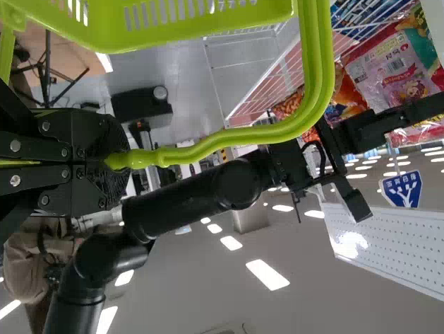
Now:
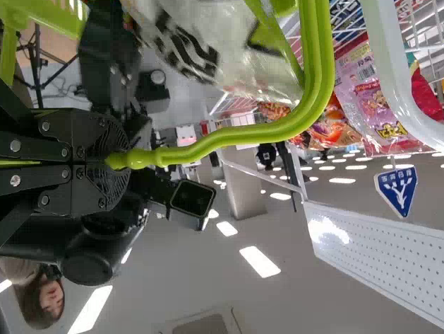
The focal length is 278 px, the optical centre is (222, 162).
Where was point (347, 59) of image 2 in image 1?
[373, 54]
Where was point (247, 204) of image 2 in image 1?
[250, 217]
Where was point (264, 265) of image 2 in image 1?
[272, 278]
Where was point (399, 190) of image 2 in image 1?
[405, 195]
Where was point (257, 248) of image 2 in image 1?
[263, 260]
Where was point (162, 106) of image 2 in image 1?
[165, 120]
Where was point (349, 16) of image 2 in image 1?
[373, 12]
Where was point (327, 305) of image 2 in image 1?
[341, 315]
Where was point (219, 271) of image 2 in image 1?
[226, 286]
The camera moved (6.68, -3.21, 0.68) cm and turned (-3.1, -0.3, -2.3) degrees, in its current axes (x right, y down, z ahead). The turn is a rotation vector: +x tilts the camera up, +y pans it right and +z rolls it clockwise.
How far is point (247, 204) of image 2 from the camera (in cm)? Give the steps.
Match in image 1: (250, 217)
Lens distortion: small
Without the rotation = (250, 217) rotated by (3.1, 0.3, 2.3) degrees = (249, 203)
Shift in x = 249 - 247 = 2 px, too small to triangulate
Estimated depth ≈ 698.6 cm
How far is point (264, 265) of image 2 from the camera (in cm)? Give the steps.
Match in image 1: (272, 278)
Lens distortion: small
Without the rotation = (272, 278) rotated by (3.1, 0.3, 2.3) degrees = (268, 263)
Shift in x = 268 - 264 = 4 px, too small to triangulate
Estimated depth ≈ 402.4 cm
